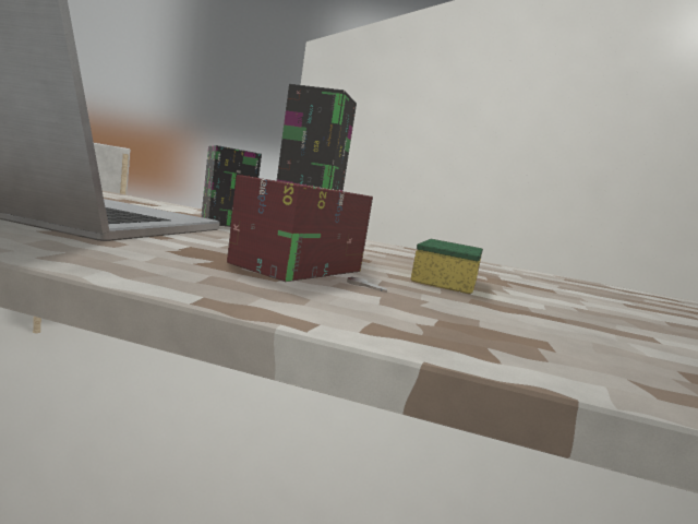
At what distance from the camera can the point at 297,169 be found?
51.6 cm

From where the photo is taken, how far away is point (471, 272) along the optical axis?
0.42 meters

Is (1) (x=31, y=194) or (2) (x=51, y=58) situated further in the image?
(1) (x=31, y=194)

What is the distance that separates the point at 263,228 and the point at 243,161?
0.981 ft

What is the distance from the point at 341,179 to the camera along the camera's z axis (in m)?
0.55

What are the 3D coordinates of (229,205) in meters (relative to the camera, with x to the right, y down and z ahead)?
(-0.174, -0.082, 0.630)

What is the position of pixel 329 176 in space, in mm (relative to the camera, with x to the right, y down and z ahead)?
(-22, -101, 508)

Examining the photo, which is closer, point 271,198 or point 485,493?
point 271,198

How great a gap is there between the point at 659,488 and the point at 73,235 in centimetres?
188.0

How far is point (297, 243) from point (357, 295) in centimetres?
6.4

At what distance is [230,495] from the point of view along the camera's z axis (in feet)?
3.71

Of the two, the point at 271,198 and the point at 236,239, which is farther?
the point at 236,239

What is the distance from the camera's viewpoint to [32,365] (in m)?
1.61

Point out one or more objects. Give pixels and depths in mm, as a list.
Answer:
- sponge (446, 265): 428 mm
- box (224, 180): 619 mm

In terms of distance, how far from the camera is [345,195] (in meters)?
0.40

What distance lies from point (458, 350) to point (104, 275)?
234 millimetres

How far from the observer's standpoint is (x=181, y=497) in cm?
109.6

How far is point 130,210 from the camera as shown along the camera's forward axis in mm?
549
